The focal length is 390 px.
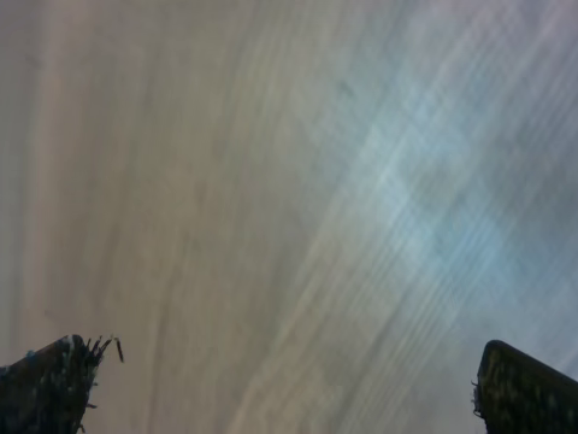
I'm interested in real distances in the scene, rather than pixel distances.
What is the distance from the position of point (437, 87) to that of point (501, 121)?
4.1cm

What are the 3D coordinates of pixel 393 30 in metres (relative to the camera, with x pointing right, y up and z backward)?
(0.063, 0.113, -0.235)

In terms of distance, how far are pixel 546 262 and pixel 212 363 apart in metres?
0.292

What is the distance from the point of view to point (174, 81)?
330mm

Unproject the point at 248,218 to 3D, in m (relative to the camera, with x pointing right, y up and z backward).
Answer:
(-0.033, -0.002, -0.318)

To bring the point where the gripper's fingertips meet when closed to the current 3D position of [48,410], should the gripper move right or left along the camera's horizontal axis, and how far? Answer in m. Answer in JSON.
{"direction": "left", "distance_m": 0.049}

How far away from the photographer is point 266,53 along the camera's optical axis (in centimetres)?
28.1

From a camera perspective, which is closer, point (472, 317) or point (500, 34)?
point (500, 34)

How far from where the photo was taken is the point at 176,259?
372 mm

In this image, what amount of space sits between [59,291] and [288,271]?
347 mm

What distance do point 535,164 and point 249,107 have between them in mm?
193

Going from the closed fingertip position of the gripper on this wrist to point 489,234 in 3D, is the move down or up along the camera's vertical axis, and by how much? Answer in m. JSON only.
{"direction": "up", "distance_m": 0.024}

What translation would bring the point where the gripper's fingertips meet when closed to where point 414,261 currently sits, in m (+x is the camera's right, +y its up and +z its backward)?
(0.082, 0.006, -0.161)

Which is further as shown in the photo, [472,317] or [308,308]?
[308,308]

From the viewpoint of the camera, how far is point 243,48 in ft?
0.950

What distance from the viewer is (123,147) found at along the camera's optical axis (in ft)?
1.241

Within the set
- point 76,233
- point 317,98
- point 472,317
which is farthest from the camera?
point 76,233

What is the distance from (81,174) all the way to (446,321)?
1.263 feet

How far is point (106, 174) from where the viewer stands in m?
0.399

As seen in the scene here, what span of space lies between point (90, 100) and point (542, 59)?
1.253 ft

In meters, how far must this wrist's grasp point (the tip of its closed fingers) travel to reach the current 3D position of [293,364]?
0.246

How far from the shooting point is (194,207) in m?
0.346

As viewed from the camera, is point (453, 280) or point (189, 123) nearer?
point (453, 280)

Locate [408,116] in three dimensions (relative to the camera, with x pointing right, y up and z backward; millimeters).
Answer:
(74, 62, -240)

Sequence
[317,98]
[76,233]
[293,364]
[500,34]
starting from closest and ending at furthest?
[500,34], [317,98], [293,364], [76,233]

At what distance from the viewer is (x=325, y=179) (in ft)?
0.908

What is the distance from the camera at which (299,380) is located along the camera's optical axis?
325 millimetres
